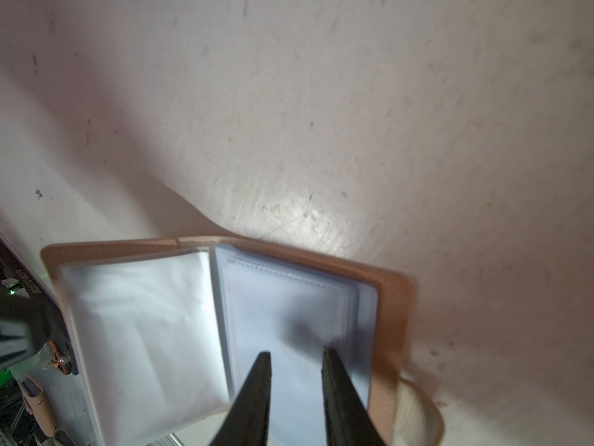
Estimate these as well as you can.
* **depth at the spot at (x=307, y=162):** 85 millimetres
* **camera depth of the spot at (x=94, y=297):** 100 millimetres
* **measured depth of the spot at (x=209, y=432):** 188 millimetres
